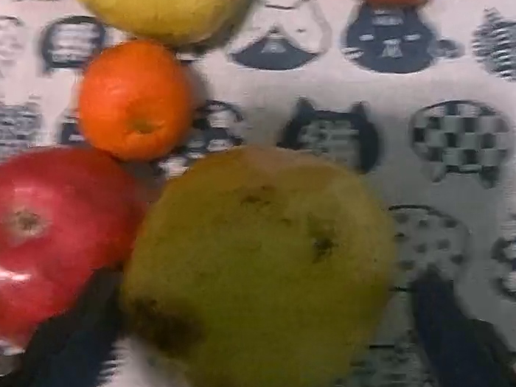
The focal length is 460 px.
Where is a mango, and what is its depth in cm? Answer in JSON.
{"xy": [258, 265], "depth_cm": 9.5}
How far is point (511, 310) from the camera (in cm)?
13.7
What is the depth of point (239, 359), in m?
0.091
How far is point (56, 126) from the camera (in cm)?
18.7
